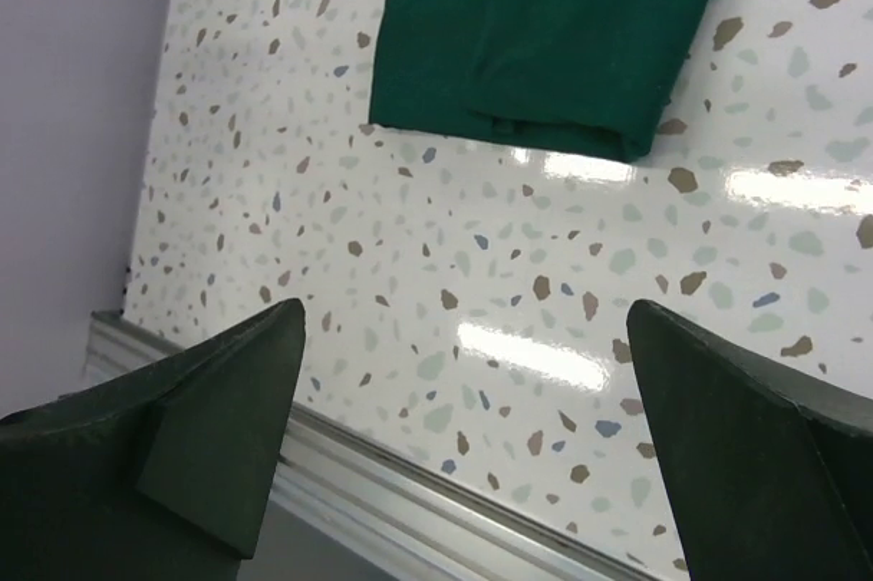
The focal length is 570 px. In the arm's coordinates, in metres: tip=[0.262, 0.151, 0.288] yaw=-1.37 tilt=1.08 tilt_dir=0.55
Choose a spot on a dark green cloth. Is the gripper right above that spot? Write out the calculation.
Dark green cloth: pixel (543, 10)
Where the gripper would land: (689, 305)
Gap right in the image ≈ -0.084 m
Gap up in the image ≈ 0.212 m
Image right, in the arm's axes = (cos(yaw), sin(yaw)) = (cos(-1.37), sin(-1.37)) = (0.199, -0.980)
Image up, in the arm's axes = (-sin(yaw), cos(yaw)) = (0.980, 0.199)
Move = gap right × image right + gap up × image up = -0.084 × (0.199, -0.980) + 0.212 × (0.980, 0.199) = (0.191, 0.125) m
Goal = tip + move = (0.262, 0.151) + (0.191, 0.125) = (0.453, 0.276) m
Distance to move = √(0.191² + 0.125²) = 0.228 m
Lined up (within 0.02 m)? 0.228 ≥ 0.02, so no
